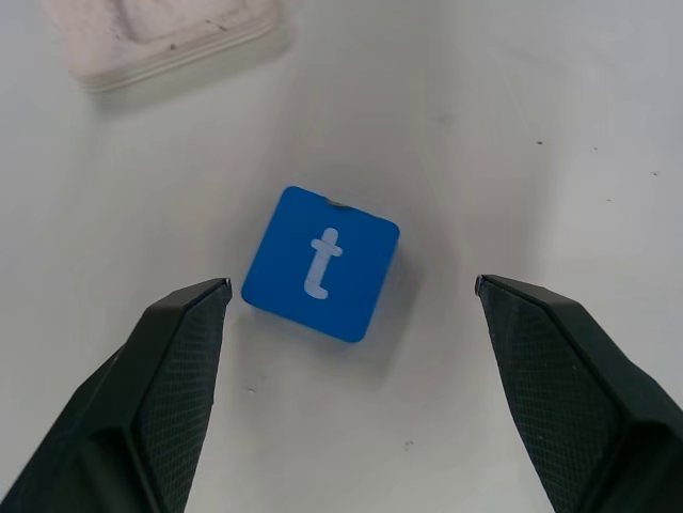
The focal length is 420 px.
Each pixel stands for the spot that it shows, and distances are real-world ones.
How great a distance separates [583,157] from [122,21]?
14.1 centimetres

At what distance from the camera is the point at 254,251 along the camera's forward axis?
0.380 feet

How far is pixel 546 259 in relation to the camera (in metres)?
0.12

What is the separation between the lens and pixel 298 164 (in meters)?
0.12

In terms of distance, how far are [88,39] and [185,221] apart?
0.06m

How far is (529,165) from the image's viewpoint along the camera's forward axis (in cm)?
12.4

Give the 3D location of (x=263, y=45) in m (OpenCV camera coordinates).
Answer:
(-0.022, -0.065, 0.129)

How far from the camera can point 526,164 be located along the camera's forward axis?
0.12 m

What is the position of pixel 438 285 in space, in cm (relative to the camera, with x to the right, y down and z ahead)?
(2.8, 0.8, 11.4)

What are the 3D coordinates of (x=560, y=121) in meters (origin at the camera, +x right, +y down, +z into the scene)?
(0.069, -0.041, 0.127)

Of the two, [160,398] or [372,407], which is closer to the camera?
[160,398]

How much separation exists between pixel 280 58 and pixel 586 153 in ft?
0.32

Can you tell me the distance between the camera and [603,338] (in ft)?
0.22

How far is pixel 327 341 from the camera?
0.361 ft

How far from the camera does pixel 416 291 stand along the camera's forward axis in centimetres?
11.3

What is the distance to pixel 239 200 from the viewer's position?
0.12 m

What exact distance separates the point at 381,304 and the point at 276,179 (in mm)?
46

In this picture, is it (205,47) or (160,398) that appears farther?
(205,47)

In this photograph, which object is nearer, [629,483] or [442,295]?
[629,483]

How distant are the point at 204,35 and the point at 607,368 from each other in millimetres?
130

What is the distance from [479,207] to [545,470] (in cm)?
7.0
